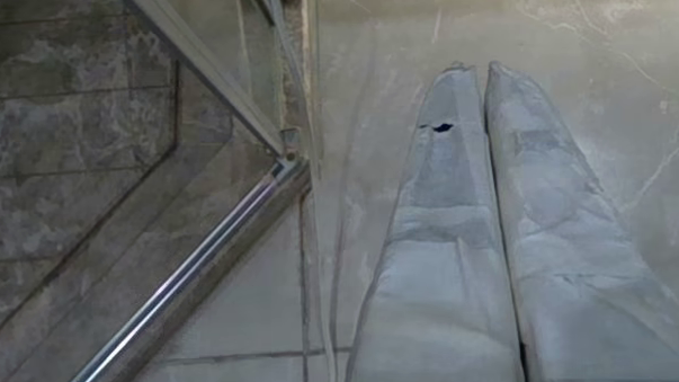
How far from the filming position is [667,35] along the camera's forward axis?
0.684 m

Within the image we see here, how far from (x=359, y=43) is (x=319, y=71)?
0.160ft

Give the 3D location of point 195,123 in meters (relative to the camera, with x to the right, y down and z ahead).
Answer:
(-0.133, -0.063, 0.693)

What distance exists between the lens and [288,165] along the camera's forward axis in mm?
653

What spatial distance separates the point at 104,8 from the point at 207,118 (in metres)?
0.156

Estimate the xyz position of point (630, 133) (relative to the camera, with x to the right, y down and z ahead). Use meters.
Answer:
(0.274, -0.053, 0.672)

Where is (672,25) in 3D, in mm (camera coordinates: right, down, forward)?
(327, -162, 686)

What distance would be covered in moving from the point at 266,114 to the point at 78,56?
0.715 feet

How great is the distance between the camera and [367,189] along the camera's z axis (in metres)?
0.689

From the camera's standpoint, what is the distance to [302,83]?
68.3 cm

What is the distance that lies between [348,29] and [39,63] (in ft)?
0.960

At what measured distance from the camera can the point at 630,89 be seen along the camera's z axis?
67.9 centimetres

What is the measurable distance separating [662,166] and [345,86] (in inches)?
12.24

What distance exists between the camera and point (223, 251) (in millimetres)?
654

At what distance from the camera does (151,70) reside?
0.708 metres

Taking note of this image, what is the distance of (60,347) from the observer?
0.659 meters

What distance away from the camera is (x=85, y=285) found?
0.669 m

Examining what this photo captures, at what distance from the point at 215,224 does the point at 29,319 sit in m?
0.175
